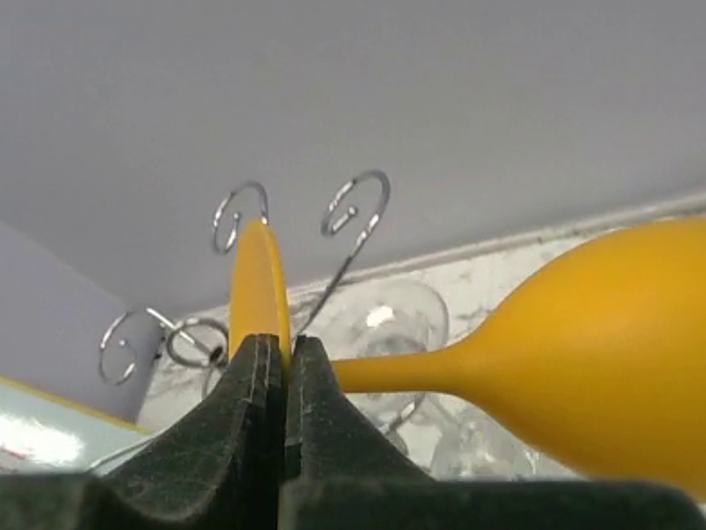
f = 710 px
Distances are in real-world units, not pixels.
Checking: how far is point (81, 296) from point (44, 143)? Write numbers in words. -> three hundred three millimetres
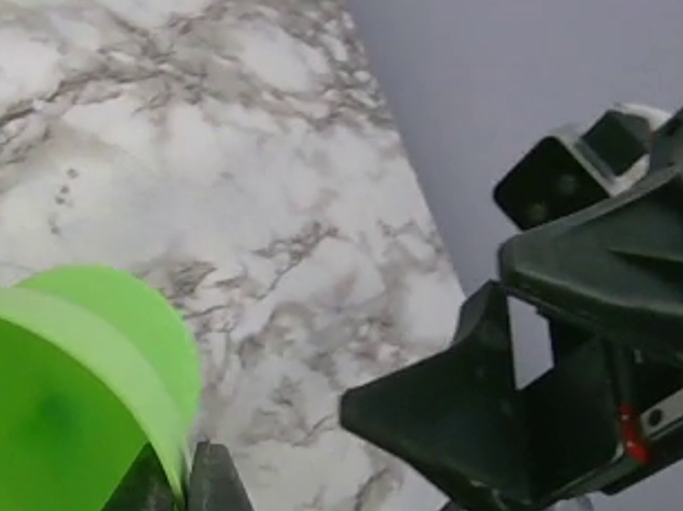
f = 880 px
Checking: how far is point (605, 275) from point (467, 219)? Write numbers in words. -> five hundred thirty-four millimetres
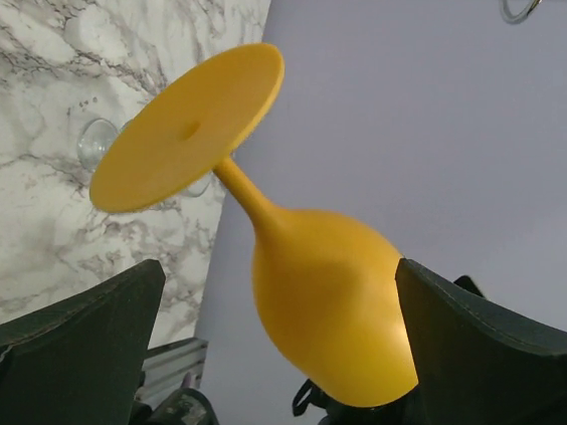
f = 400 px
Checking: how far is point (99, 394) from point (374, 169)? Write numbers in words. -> six hundred eighty-four millimetres
